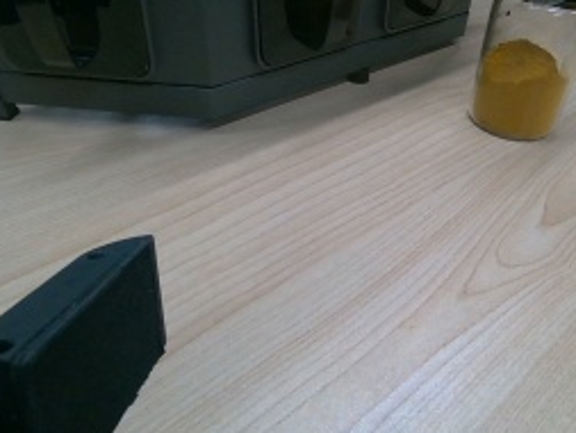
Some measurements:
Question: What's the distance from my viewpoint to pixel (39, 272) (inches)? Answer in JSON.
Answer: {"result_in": 8.8}

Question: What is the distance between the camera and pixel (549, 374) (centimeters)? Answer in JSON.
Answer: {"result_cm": 17.4}

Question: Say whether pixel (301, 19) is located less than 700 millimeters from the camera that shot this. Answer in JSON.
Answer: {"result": true}

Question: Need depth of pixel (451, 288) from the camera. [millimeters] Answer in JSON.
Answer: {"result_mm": 209}

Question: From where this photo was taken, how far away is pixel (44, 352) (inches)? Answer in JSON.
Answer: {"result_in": 2.5}

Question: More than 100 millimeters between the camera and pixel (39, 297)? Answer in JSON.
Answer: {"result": false}

